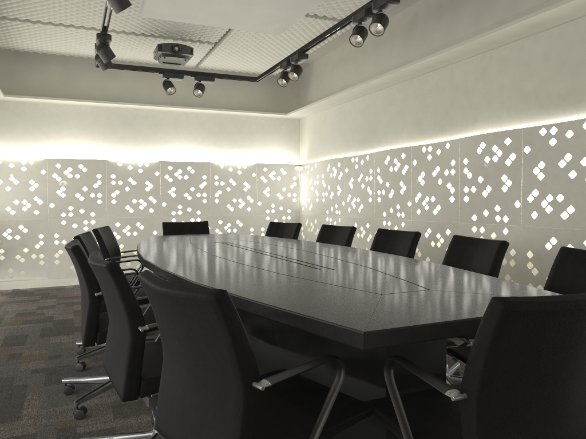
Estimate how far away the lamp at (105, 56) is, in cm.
364.7
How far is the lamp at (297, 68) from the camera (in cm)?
395.4
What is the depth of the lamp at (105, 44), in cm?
344.2
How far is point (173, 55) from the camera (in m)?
4.714
